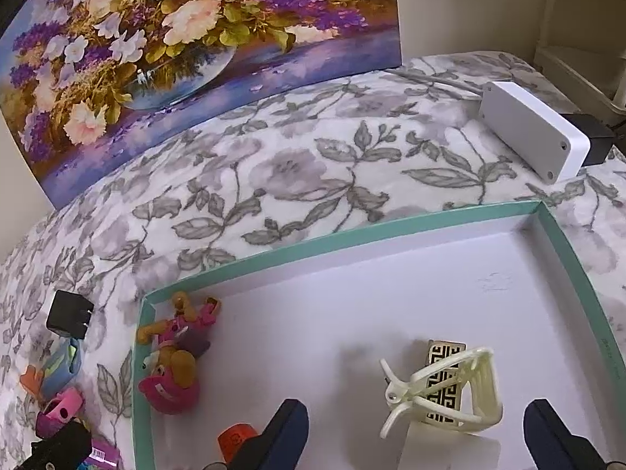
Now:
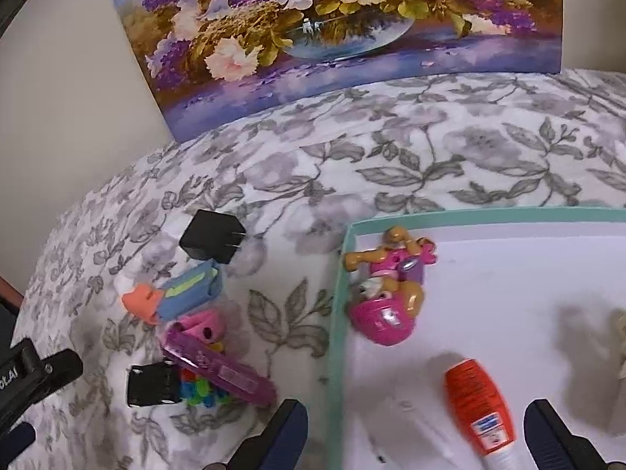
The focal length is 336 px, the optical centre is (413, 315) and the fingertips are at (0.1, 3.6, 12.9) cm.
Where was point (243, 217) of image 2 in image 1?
[90, 291]
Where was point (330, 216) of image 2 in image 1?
[146, 282]
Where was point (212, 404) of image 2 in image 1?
out of view
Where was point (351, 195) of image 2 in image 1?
[161, 258]
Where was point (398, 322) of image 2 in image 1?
[170, 395]
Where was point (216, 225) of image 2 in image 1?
[67, 306]
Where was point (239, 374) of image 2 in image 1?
[93, 447]
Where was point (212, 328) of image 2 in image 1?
[67, 407]
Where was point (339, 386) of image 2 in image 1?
[147, 458]
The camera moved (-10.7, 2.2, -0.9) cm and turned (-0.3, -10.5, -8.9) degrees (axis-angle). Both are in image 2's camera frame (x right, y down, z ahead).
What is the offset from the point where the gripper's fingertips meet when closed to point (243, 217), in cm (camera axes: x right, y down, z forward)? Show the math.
Same point in image 1: (90, 291)
Lens distortion: too large to triangulate
Estimated depth: about 27.6 cm
Right of the camera: about -15.9 cm
Down from the camera: about -9.2 cm
From the fingertips = (right, down, depth) - fingertips = (-15.9, -9.2, 27.6) - (0.1, 3.6, 12.9) = (-16.0, -12.8, 14.7) cm
Is that point where the fingertips would close? no
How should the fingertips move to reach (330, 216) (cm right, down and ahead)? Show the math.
Same point in image 1: (146, 282)
Lens distortion: too large to triangulate
Estimated depth: about 26.3 cm
Right of the camera: about -6.9 cm
Down from the camera: about -8.2 cm
From the fingertips = (right, down, depth) - fingertips = (-6.9, -8.2, 26.3) - (0.1, 3.6, 12.9) = (-7.0, -11.8, 13.4) cm
Is that point where the fingertips would close? no
